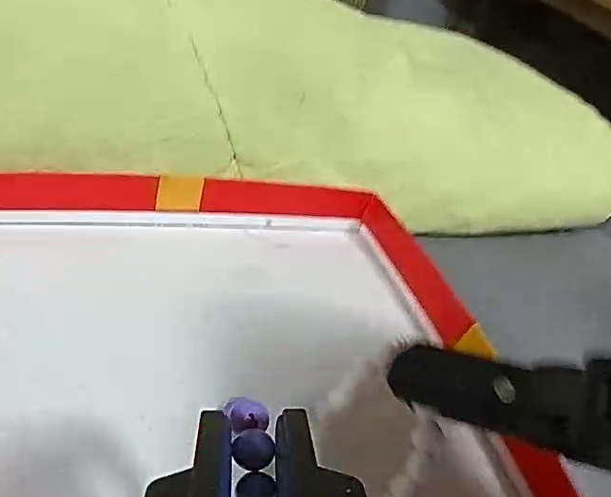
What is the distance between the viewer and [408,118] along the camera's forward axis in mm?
370

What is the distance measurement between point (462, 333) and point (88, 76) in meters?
0.230

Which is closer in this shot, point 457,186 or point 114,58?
point 114,58

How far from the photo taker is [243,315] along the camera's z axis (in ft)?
0.906

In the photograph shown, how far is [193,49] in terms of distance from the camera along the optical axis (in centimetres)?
29.3

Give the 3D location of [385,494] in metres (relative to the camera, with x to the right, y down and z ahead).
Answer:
(0.034, 0.099, 0.219)

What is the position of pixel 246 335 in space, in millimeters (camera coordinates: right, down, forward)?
(-27, 40, 267)

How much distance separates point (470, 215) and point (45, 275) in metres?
0.290

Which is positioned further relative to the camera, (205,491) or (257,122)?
(257,122)

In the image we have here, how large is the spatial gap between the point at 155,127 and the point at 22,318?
0.405 feet

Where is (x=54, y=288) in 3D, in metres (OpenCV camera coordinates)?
(-0.116, 0.018, 0.250)

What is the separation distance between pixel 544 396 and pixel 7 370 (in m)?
0.196

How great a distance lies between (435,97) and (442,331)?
170mm

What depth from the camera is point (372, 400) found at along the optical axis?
0.258 metres

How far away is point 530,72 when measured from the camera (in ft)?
1.631

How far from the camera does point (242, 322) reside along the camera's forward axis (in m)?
0.272

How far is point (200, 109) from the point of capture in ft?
1.000

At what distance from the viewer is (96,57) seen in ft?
0.875

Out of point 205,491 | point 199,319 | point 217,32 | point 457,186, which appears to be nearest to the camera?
point 205,491

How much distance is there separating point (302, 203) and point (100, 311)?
14.2 cm

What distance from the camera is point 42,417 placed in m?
0.198

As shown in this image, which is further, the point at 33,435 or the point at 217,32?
the point at 217,32

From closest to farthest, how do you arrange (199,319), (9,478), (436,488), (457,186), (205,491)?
(205,491) → (9,478) → (436,488) → (199,319) → (457,186)
